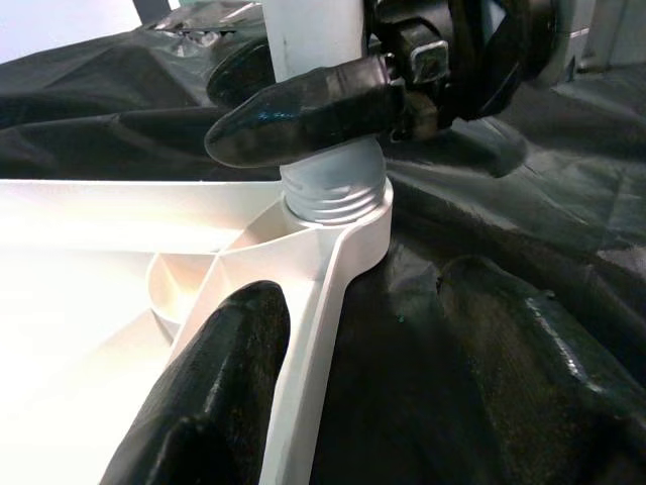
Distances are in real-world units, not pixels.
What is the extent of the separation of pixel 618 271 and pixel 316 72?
6.48 inches

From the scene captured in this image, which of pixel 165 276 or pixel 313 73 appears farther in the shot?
pixel 165 276

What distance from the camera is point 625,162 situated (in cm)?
24.0

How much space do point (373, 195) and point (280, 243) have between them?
46mm

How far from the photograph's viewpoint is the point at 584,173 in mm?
238

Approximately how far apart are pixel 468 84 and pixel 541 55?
24 mm

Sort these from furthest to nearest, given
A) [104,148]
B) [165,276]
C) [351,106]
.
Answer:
1. [104,148]
2. [165,276]
3. [351,106]

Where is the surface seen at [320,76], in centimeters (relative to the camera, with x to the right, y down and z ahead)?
(-0.2, -5.2, 12.8)

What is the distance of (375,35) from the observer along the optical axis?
0.14 meters

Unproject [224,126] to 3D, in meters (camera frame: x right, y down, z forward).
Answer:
(-0.034, -0.038, 0.136)

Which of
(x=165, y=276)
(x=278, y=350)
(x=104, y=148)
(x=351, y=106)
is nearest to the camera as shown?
(x=278, y=350)

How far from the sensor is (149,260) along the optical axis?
0.21 metres

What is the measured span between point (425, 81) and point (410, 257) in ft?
0.32

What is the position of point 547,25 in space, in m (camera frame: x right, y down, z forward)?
(0.062, -0.061, 0.116)

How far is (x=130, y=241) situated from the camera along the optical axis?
0.760 ft

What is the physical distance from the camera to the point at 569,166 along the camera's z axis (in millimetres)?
243

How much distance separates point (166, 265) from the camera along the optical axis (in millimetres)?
192

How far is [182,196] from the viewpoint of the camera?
0.726ft

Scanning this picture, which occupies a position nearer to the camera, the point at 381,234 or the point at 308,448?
the point at 308,448

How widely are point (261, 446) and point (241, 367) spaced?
2.0cm

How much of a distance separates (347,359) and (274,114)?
0.10 meters

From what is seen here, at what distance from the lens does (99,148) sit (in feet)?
0.98

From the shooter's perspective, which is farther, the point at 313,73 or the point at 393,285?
the point at 393,285
